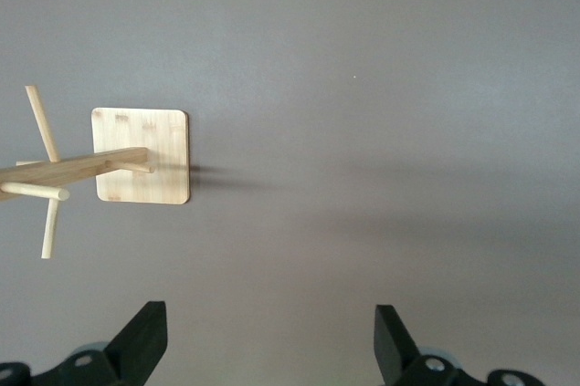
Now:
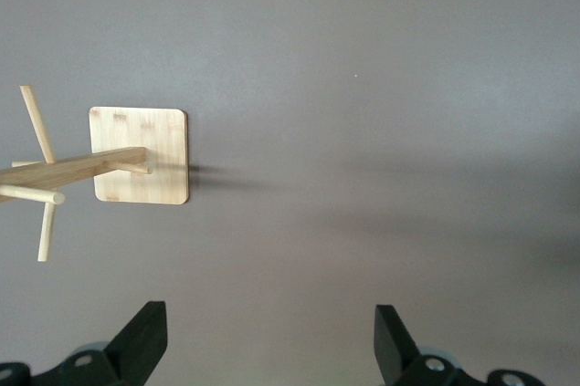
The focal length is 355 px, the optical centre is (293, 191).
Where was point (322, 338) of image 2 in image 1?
[322, 337]
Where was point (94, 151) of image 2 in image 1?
[96, 151]
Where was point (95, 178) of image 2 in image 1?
[97, 177]
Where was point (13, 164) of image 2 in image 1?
[17, 163]
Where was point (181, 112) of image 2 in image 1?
[182, 113]
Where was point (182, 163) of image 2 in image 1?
[183, 164]
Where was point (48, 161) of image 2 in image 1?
[52, 160]
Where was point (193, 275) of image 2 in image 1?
[193, 274]
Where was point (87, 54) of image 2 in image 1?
[89, 56]
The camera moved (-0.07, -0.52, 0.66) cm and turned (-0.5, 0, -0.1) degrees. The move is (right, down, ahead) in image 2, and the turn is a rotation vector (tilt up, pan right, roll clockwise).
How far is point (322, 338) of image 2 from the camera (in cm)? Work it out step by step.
Match in image 1: (322, 337)
Lens distortion: small
Corrected for the turn = (322, 337) rotated by (0.5, 0, 0.1) degrees = (322, 333)
Shift in y = 333 - 338 = -5 px, too small to triangulate
Depth by eye ≈ 66.2 cm
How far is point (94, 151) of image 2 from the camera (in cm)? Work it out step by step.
Match in image 1: (96, 151)
Lens distortion: small
Corrected for the turn = (96, 151) rotated by (0.5, 0, 0.1) degrees = (96, 148)
Shift in y = 148 - 151 = -3 px, too small to triangulate
Depth by eye ≈ 58.9 cm
